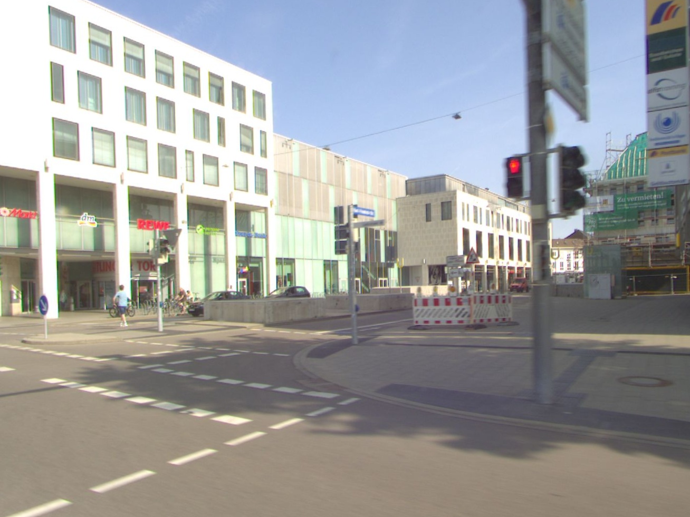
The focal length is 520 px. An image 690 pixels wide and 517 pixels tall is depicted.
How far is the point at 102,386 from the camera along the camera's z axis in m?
8.70

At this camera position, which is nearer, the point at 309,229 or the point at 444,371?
the point at 444,371

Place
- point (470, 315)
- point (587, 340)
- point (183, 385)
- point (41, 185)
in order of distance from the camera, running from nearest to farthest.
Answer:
point (183, 385)
point (587, 340)
point (470, 315)
point (41, 185)

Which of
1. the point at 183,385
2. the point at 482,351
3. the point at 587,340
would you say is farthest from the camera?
the point at 587,340

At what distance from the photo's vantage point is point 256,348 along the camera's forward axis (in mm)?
13778

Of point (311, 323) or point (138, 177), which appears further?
point (138, 177)

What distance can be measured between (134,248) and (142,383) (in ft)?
123

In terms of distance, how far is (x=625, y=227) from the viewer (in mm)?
58354

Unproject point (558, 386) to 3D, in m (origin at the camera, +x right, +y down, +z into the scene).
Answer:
(3.28, 1.88, 7.65)

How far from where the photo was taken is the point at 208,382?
898 centimetres

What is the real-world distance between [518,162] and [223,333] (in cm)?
1303

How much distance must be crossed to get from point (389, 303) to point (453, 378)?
787 inches

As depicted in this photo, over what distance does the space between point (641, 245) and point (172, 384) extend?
56894 mm

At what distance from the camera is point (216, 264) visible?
1978 inches

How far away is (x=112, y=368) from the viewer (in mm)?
10665

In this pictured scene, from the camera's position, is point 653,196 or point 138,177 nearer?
point 138,177

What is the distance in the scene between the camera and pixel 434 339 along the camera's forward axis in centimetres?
1427

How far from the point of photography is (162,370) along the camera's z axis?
10.4m

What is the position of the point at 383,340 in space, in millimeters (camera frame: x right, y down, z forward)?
(1105, 2246, 14608)

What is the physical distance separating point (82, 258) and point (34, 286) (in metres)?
4.42

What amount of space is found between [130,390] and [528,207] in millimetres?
6531

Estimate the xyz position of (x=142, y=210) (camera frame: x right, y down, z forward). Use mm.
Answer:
(-16703, -3753, 44500)

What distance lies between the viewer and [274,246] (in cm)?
5191
